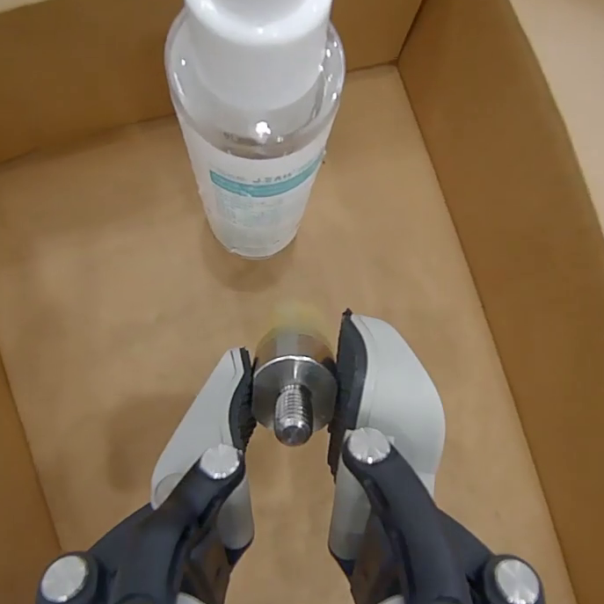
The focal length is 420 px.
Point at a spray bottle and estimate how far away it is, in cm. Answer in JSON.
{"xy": [255, 49], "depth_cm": 7.1}
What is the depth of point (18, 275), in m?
0.17
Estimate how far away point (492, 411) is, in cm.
18.9
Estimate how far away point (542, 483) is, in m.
0.19
